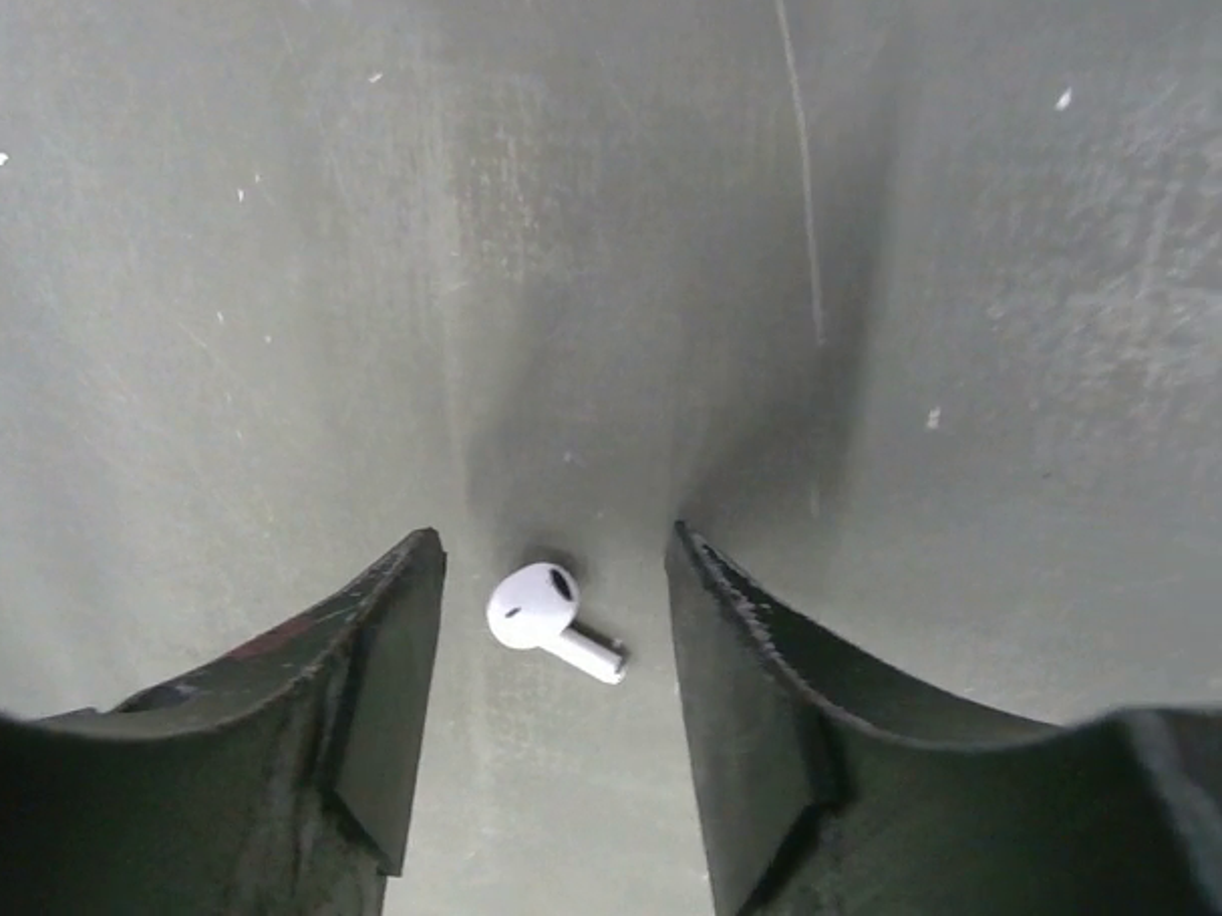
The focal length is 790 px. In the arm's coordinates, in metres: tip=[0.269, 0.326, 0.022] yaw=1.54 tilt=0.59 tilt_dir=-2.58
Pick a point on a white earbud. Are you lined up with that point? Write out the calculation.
White earbud: pixel (534, 602)
Spot straight below the gripper: (574, 524)
Error right in the picture ≈ -0.007 m
Error up in the picture ≈ -0.015 m
Picture right, in the arm's axes = (cos(yaw), sin(yaw)) = (cos(1.54), sin(1.54)) = (0.031, 1.000)
Picture up, in the arm's axes = (-sin(yaw), cos(yaw)) = (-1.000, 0.031)
Move = error right * picture right + error up * picture up = -0.007 * (0.031, 1.000) + (-0.015) * (-1.000, 0.031) = (0.015, -0.007) m
Target = tip + move = (0.269, 0.326) + (0.015, -0.007) = (0.284, 0.319) m
Distance to move = sqrt(0.015^2 + (-0.007)^2) = 0.017 m
Lined up (within 0.02 m)? 0.017 < 0.02, so yes
